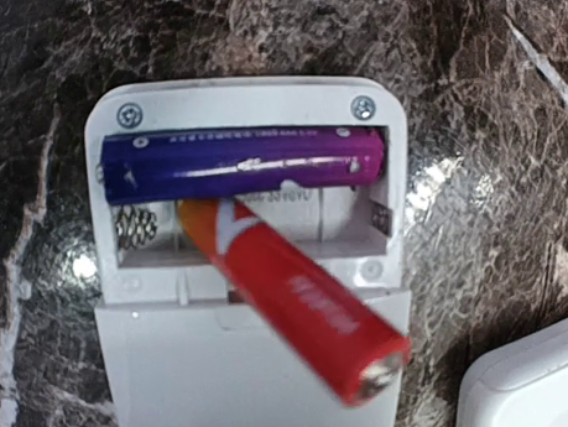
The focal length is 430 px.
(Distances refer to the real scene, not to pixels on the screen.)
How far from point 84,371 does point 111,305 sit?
0.03 m

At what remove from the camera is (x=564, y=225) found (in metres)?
0.09

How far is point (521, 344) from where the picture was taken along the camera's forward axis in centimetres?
8.8

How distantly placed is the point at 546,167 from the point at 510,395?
0.171 feet

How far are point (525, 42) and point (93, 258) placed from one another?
10.4 centimetres

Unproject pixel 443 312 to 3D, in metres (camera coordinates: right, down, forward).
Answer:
(0.037, 0.022, 0.090)

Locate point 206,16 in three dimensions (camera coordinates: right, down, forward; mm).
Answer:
(-14, -36, 72)

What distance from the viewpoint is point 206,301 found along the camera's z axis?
2.65 inches

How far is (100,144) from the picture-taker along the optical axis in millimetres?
60

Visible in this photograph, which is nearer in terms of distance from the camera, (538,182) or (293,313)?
(293,313)

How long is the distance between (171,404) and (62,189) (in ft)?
0.15

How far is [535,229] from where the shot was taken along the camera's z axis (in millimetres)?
90

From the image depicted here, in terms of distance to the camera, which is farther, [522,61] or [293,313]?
[522,61]

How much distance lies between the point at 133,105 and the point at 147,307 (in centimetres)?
3.2

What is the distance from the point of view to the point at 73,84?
0.07m

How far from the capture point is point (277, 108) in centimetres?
6.3

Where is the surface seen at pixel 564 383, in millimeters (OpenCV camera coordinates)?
(67, 38, 79)

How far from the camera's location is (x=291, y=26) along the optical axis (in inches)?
2.93

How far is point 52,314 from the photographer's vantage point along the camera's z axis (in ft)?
0.26

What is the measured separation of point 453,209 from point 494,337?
0.119ft

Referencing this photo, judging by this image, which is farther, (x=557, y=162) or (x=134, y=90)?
(x=557, y=162)
